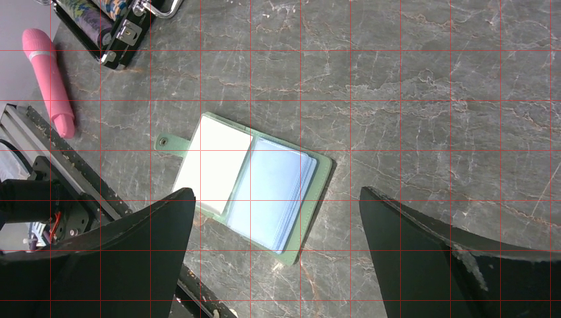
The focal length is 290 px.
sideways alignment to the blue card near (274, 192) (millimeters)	left: 3
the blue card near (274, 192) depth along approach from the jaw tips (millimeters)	65
